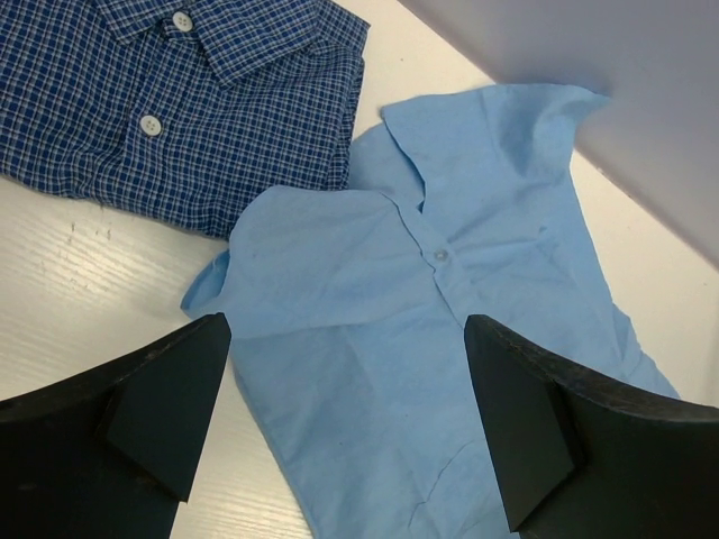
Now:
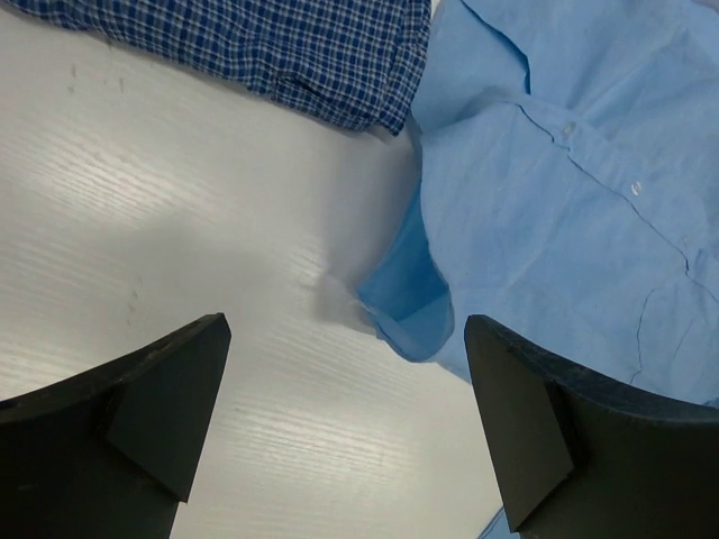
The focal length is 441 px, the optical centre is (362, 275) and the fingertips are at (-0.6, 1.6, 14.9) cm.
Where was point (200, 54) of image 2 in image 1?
[169, 214]
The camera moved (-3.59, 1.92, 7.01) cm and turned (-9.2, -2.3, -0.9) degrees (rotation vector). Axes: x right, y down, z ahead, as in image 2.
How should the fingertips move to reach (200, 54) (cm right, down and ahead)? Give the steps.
Match in image 1: (169, 214)
Lens distortion: small
Without the rotation = (169, 214) rotated by (9.2, 2.3, 0.9) degrees = (185, 138)
Disparity in y = 138 - 54 = 84 px
Pixels from centre = 138 - 275 = -137 px
Depth = (focal length * move down - pixels from centre * move ahead) / disparity = (441 * 1.92 - (-137) * 7.01) / 84 = (846.72 - (-960.37)) / 84 = 1807.09 / 84 = 21.5 cm
Right of the camera ≈ -8.0 cm
Down from the camera ≈ -10.9 cm
Offset = (right, down, depth) - fingertips = (-8.0, -10.9, 21.5) - (-0.6, 1.6, 14.9) = (-7.4, -12.5, 6.6) cm
Would closing now pinch that exact spot? no
